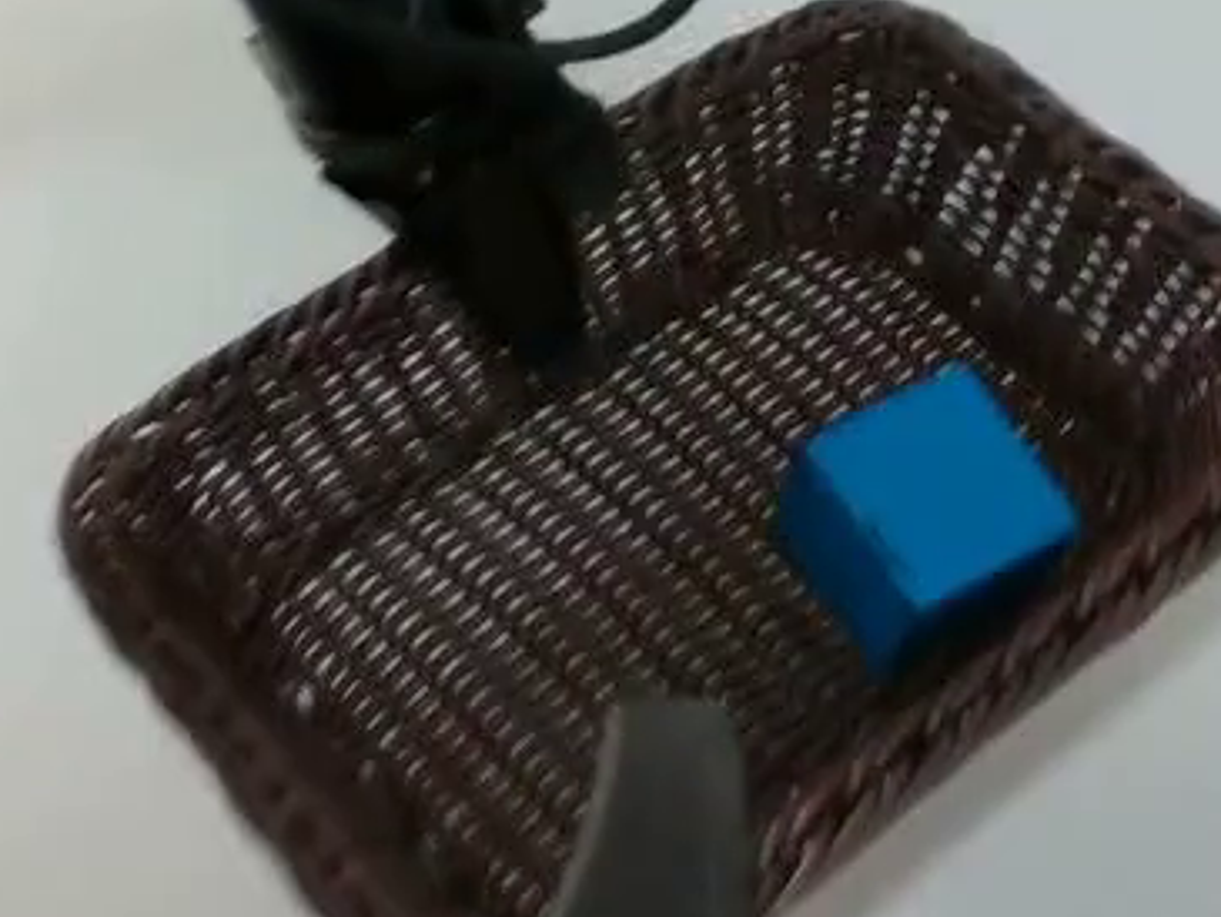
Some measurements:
Which image half, right or left, should the arm drop a lid in so it shares a side with the blue cube at pixel (x=918, y=500)?
=> Right.
Tapping the blue cube at pixel (x=918, y=500) on its right edge sends it which way, away from the centre or toward the centre of the image?
=> Toward the centre.
